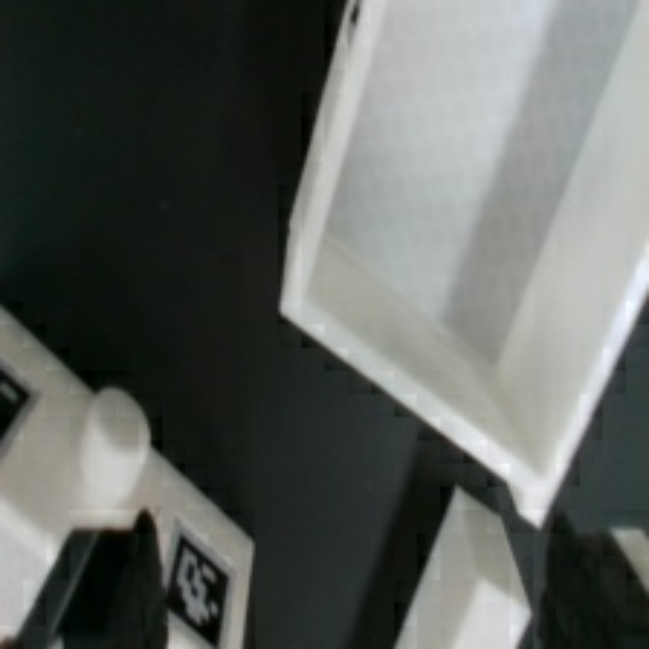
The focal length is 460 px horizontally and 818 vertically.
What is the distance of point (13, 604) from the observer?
13.4 centimetres

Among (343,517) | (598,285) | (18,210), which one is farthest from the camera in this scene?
(343,517)

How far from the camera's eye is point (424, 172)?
0.499 feet

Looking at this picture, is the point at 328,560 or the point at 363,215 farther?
the point at 328,560

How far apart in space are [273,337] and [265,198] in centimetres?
2.9

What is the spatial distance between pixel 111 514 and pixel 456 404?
0.11 metres

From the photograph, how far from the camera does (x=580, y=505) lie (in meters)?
0.18

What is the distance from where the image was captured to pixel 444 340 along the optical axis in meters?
0.16

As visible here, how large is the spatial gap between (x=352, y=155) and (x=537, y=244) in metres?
0.07

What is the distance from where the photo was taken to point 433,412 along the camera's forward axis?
127 millimetres

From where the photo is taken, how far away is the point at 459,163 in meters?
0.15

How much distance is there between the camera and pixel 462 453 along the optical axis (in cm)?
17.8

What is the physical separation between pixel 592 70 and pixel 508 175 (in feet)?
0.10

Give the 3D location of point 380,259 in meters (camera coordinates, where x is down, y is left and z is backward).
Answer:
(-0.012, -0.018, -0.159)

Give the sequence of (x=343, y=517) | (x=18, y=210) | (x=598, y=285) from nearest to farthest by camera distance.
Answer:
(x=598, y=285) → (x=18, y=210) → (x=343, y=517)

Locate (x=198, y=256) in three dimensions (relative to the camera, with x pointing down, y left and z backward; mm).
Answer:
(-12, 45, -158)

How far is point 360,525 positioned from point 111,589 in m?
0.12

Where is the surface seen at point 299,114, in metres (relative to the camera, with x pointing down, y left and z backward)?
(-0.037, 0.009, -0.148)

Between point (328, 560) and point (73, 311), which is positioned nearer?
point (73, 311)

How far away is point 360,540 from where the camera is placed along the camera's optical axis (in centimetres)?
18.6

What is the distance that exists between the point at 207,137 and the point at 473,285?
95mm

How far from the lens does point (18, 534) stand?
0.13 m

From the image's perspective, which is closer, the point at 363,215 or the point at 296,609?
the point at 363,215
